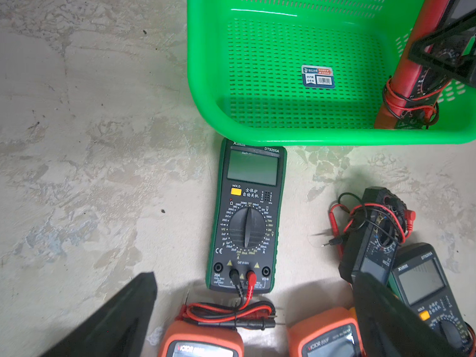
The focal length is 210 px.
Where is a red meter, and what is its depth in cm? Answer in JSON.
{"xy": [189, 340], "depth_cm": 19.6}
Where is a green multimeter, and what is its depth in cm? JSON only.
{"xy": [251, 166], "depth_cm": 26.0}
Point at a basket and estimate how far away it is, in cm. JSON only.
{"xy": [264, 29], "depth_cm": 32.7}
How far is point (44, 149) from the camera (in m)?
0.23
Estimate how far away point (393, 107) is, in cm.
27.9
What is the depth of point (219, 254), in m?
0.23
